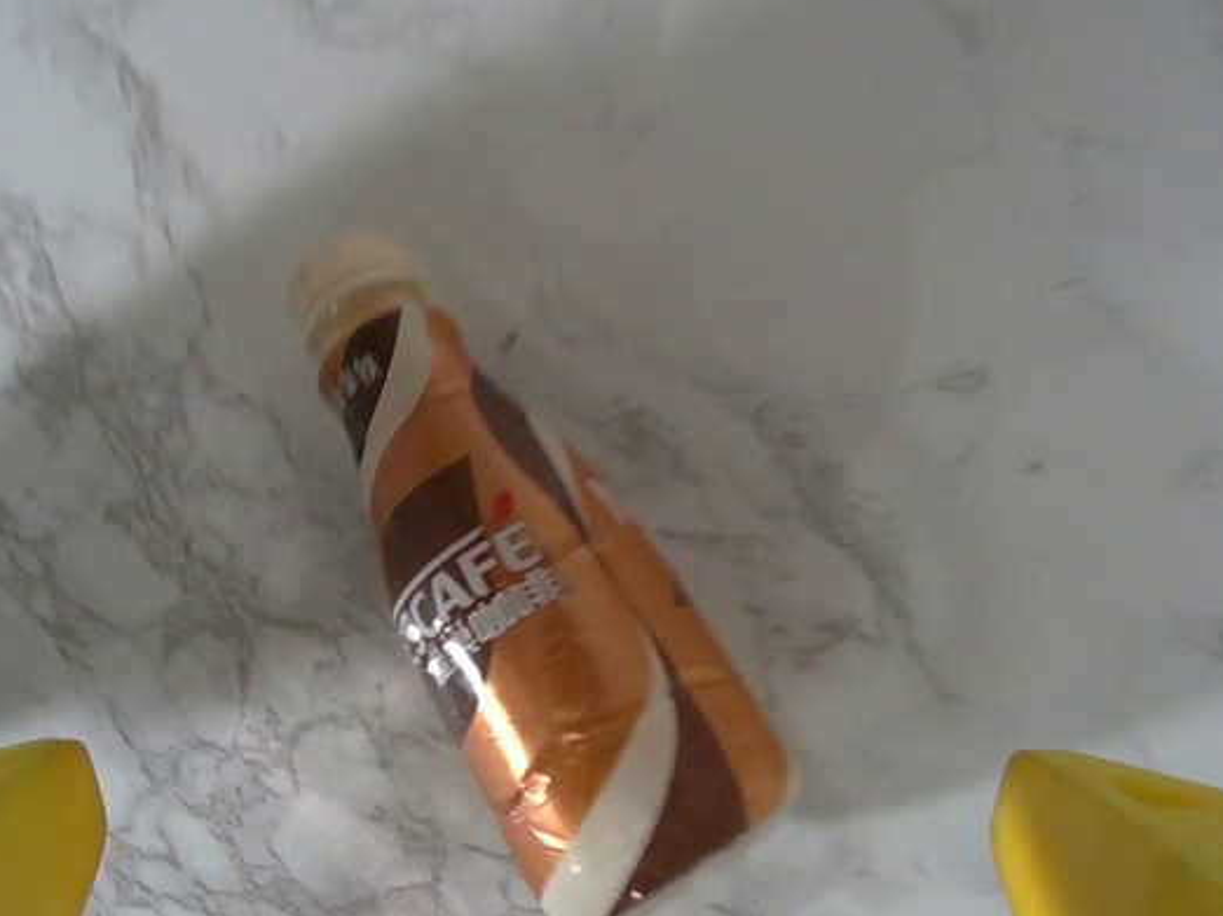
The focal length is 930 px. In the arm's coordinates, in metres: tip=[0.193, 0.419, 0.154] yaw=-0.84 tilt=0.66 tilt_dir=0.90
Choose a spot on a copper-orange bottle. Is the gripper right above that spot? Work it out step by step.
Copper-orange bottle: at (533, 678)
Spot straight below the gripper: (606, 729)
Offset right in the image ≈ -0.013 m
Offset up in the image ≈ 0.009 m
Image right, in the arm's axes = (cos(yaw), sin(yaw)) = (cos(-0.84), sin(-0.84)) = (0.667, -0.745)
Image up, in the arm's axes = (-sin(yaw), cos(yaw)) = (0.745, 0.667)
Move = offset right × image right + offset up × image up = -0.013 × (0.667, -0.745) + 0.009 × (0.745, 0.667) = (-0.002, 0.016) m
Goal = tip + move = (0.193, 0.419) + (-0.002, 0.016) = (0.191, 0.435) m
Distance to move = √((-0.002)² + 0.016²) = 0.016 m
Lined up (within 0.02 m)? 0.016 < 0.02, so yes
